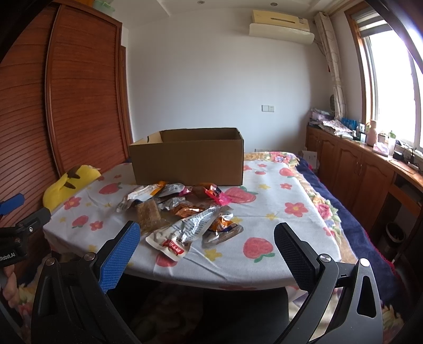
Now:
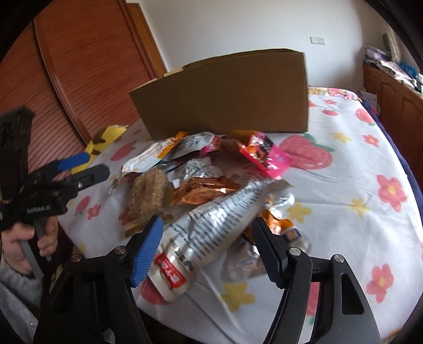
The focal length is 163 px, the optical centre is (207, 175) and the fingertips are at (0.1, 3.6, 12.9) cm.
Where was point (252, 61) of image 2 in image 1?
[211, 144]
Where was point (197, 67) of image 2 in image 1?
[176, 143]
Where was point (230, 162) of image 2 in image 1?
[197, 199]
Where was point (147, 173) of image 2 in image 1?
[146, 202]
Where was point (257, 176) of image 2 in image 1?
[214, 204]
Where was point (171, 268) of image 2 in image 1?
[175, 245]
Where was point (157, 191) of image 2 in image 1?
[158, 211]
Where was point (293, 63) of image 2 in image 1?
[237, 146]
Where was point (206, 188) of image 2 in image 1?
[189, 208]
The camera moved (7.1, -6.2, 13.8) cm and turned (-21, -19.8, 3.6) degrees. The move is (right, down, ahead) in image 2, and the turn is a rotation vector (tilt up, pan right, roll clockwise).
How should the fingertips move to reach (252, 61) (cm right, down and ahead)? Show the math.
Match in image 1: (211, 144)
Lens distortion: too large to triangulate
Depth by eye: about 16.5 cm
Right of the camera: about 5.7 cm
Down from the camera: about -14.5 cm
From the fingertips = (right, down, depth) - fingertips = (5.7, -14.5, 16.5) - (0.1, 3.6, 12.9) = (5.6, -18.1, 3.6) cm
Between the fingers? no
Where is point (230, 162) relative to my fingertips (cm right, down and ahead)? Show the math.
Match in image 1: (197, 199)
Lens distortion: small
Corrected for the turn = (197, 199) rotated by (21, 19.8, -3.6) degrees = (255, 136)
Disparity in y = 136 - 162 = -26 px
Pixels from centre = 136 - 175 = -39 px
Depth = (focal length * move down - pixels from centre * move ahead) / disparity = (163 * (-6.2) - (-39) * 13.8) / (-26) = (-1010.6 - (-538.2)) / (-26) = -472.4 / (-26) = 18.2 cm
Right of the camera = (x - centre x) * depth / focal length = (230 - 207) * 18.2 / 163 = 2.6 cm
Down from the camera = (y - centre y) * depth / focal length = (162 - 175) * 18.2 / 163 = -1.5 cm
From the fingertips = (right, down, depth) - fingertips = (2.6, -1.5, 18.2) - (0.1, 3.6, 12.9) = (2.5, -5.1, 5.3) cm
Between the fingers? no
